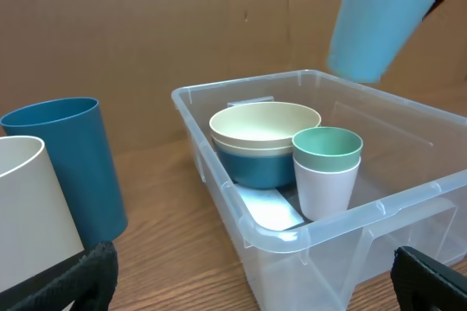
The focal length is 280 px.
- If an object sitting exactly at the photo's centre swapped places with the white cup, which way would the white cup move, left or right? Answer in JSON.
- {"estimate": "left"}
- Is there more horizontal room between the white cup and the left edge of the photo than between it and the right edge? Answer in JSON.
- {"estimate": "yes"}
